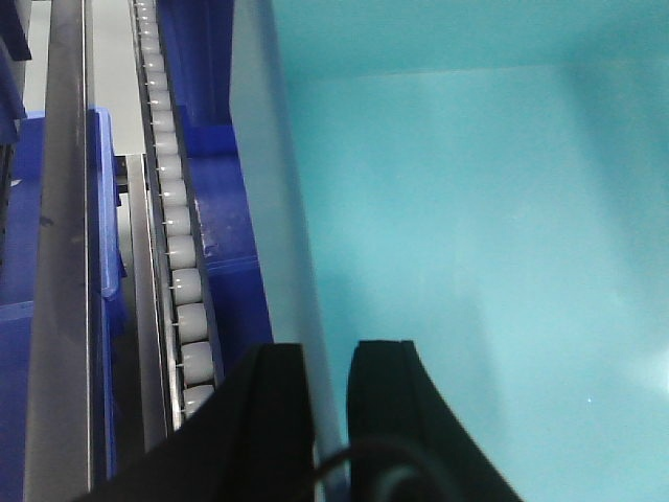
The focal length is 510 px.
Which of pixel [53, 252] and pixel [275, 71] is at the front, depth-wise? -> pixel [275, 71]
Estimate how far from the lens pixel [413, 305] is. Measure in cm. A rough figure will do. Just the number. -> 23
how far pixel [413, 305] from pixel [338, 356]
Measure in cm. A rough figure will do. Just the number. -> 4
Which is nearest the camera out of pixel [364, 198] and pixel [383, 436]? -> pixel [383, 436]
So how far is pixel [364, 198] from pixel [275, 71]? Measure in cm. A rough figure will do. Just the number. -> 11
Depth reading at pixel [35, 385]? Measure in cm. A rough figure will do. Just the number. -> 34
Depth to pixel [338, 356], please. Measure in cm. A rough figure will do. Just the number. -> 23
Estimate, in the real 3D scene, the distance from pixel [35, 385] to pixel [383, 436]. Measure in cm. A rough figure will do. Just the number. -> 33
